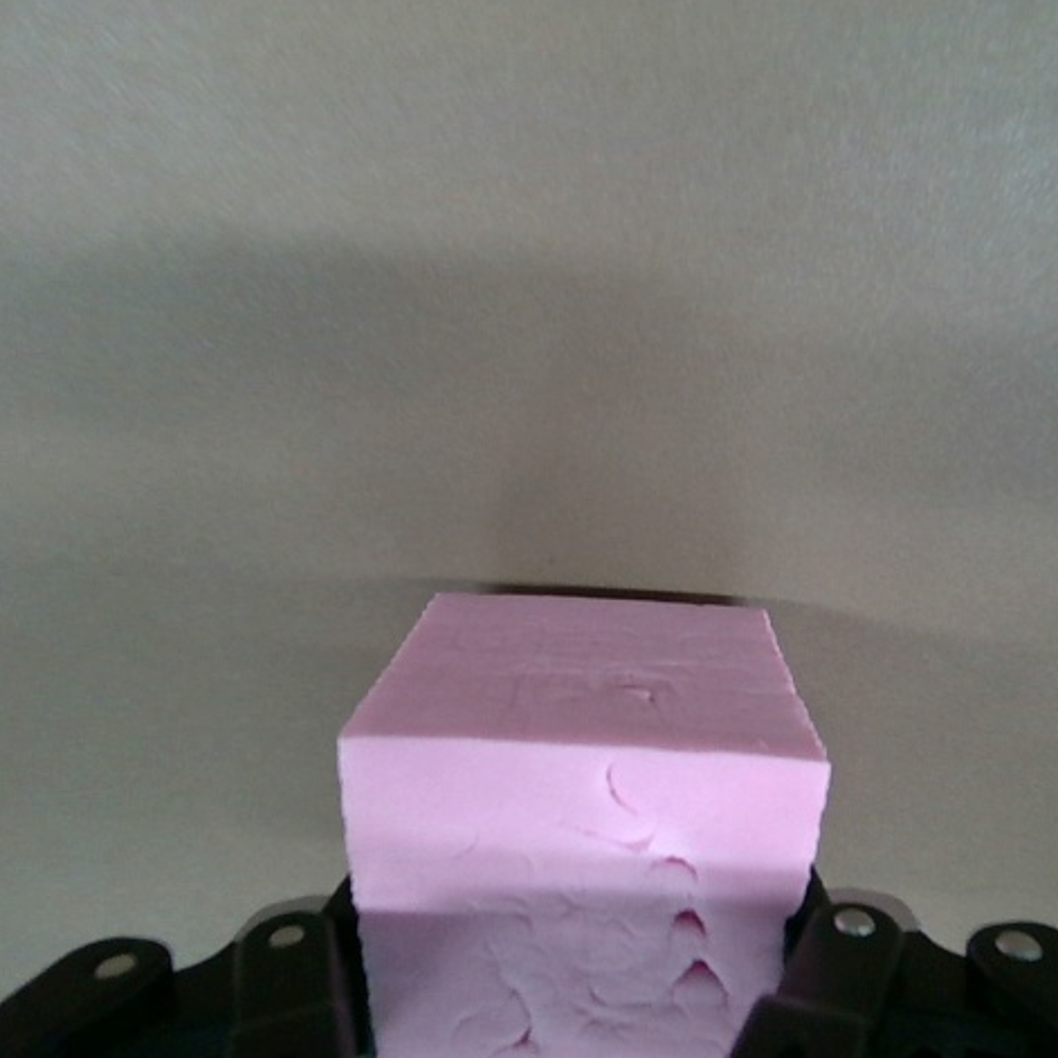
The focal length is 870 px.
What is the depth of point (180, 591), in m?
0.181
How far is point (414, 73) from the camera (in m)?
0.151
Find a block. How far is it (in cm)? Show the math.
Position in the image: (585, 778)
Endpoints: (347, 825), (818, 825)
Size in pixels = 818 - 347 = 471 px
Physical size ~ 6.0 cm
Distance = focal length * physical size / size in pixels = 870 * 6.0 / 471 = 11.1 cm
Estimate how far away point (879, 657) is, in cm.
18.0
